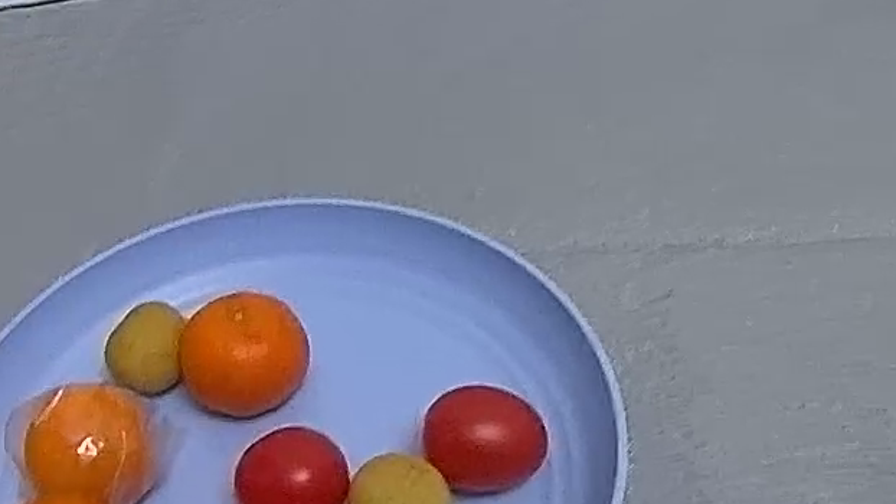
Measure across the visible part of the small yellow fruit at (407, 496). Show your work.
Real span ≈ 2.7 cm
Opposite edges: (348, 501), (450, 493)
Span in the image = √((450 - 348)² + (501 - 493)²) = 102 px
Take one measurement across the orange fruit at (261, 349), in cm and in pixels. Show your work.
Real span ≈ 4.0 cm
Opposite edges: (180, 370), (306, 338)
Span in the image = √((306 - 180)² + (370 - 338)²) = 130 px
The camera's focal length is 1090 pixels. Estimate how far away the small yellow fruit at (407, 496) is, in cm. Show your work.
Distance = focal length · real span / span in the image = 1090 · 2.7 / 102 = 28.9 cm
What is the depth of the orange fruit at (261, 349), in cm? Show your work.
Distance = focal length · real span / span in the image = 1090 · 4.0 / 130 = 33.5 cm
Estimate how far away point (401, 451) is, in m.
0.315
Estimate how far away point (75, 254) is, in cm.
38.1
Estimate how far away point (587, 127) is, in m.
0.432
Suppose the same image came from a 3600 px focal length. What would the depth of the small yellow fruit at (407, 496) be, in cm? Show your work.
Distance = focal length · real span / span in the image = 3600 · 2.7 / 102 = 95.3 cm
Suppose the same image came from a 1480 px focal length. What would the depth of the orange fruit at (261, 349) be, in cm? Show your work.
Distance = focal length · real span / span in the image = 1480 · 4.0 / 130 = 45.5 cm
